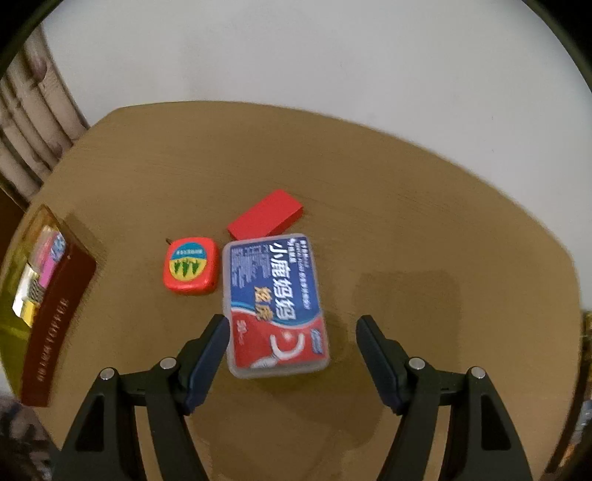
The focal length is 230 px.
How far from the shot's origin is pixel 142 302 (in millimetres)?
185

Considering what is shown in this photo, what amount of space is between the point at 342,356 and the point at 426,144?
330 millimetres

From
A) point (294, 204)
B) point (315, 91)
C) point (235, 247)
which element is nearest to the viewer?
point (235, 247)

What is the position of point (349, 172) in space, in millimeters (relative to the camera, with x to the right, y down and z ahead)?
(65, -100, 261)

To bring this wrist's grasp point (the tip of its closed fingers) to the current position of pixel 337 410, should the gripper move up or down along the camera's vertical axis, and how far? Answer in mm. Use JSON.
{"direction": "down", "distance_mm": 90}

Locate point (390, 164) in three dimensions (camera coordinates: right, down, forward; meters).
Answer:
(0.127, -0.120, 0.270)

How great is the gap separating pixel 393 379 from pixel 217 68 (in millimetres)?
470

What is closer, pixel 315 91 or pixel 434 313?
pixel 434 313

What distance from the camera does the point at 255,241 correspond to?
17.1 cm

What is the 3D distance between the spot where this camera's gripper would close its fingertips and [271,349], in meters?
0.031

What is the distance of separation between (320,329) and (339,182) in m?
0.174

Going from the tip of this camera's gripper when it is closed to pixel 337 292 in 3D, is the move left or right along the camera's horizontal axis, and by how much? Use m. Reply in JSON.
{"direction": "right", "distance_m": 0.035}

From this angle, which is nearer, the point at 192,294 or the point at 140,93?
the point at 192,294

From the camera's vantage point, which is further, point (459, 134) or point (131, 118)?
point (131, 118)

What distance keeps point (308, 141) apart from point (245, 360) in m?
0.271

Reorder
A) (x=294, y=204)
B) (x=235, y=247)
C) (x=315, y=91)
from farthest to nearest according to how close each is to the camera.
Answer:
(x=315, y=91) > (x=294, y=204) > (x=235, y=247)

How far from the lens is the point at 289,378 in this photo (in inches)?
6.44

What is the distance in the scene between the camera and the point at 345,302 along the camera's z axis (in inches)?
7.55

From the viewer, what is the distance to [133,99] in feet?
1.250

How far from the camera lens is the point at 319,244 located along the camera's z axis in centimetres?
21.6

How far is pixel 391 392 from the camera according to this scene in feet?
0.216

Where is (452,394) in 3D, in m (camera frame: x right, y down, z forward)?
(0.059, 0.053, 0.058)

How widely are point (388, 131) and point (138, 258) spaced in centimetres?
38.6

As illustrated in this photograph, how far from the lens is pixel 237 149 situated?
0.277 metres

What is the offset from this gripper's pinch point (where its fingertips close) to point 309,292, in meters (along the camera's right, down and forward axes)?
(0.008, -0.010, 0.025)

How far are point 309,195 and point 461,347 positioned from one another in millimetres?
229

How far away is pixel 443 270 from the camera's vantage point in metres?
0.205
